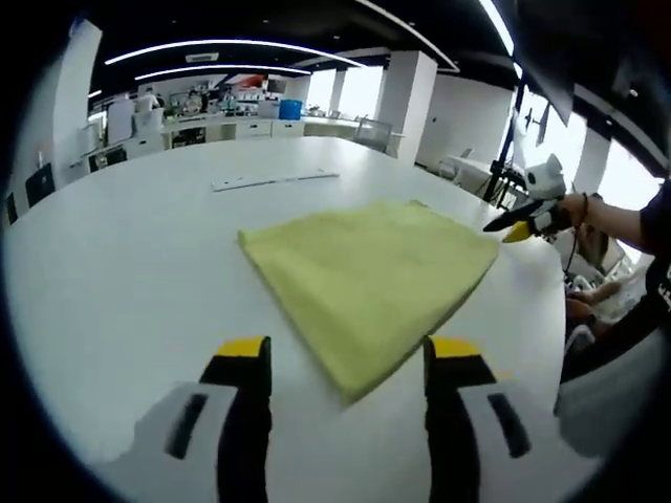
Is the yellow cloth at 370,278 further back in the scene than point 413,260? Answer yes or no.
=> no
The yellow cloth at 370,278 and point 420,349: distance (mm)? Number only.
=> 94
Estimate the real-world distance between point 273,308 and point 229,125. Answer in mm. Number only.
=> 2512
